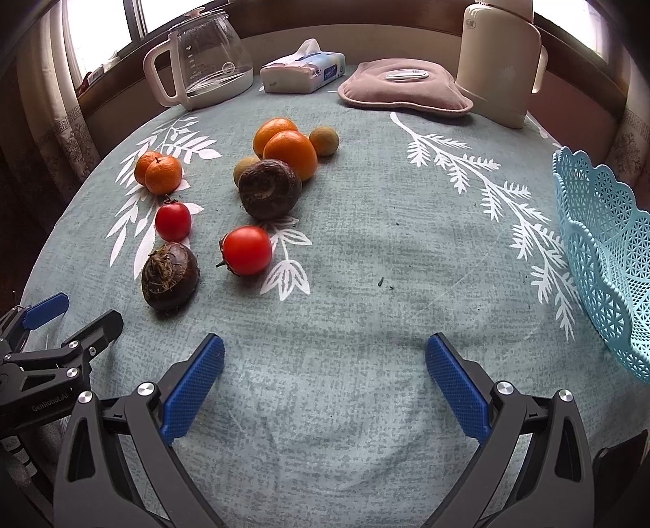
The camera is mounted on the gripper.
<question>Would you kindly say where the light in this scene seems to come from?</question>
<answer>The windows at the back</answer>
<question>Now determine: the dark brown round fruit @ (269, 189) or point (326, 171), which is farther from the camera?</question>
<answer>Point (326, 171).</answer>
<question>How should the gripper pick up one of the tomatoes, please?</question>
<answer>Gently, without squeezing hard</answer>
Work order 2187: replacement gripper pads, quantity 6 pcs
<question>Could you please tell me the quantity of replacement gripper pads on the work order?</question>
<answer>The work order lists 6 pcs of replacement gripper pads.</answer>
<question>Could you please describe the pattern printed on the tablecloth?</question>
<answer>The tablecloth has white leafy branches printed on a mottled grey-green background.</answer>
